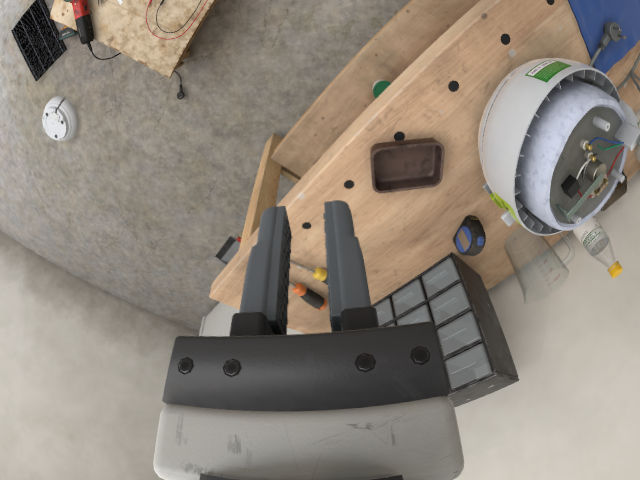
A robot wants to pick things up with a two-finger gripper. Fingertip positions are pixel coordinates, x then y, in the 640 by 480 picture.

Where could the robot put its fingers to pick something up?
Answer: [[393, 170], [407, 192]]

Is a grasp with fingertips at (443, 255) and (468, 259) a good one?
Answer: No

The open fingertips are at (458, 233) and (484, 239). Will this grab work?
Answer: Yes

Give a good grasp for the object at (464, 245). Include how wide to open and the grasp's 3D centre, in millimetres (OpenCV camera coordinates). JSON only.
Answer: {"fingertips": [[452, 249], [487, 229]], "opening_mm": 85, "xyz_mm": [307, -1, 551]}

